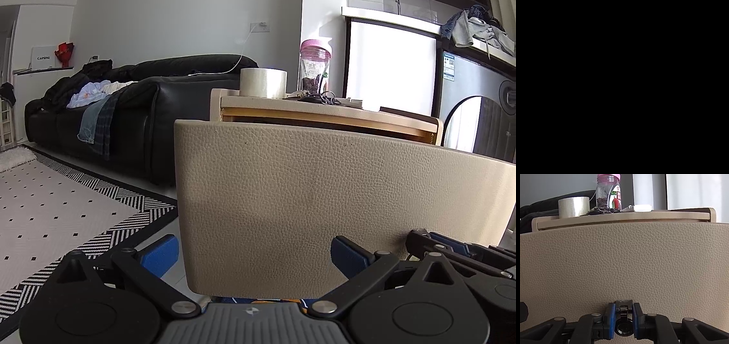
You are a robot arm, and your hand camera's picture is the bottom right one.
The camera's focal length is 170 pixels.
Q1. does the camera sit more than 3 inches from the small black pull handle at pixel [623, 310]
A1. Yes.

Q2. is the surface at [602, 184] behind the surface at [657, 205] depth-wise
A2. No.

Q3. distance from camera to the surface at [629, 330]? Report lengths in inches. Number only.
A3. 4.8

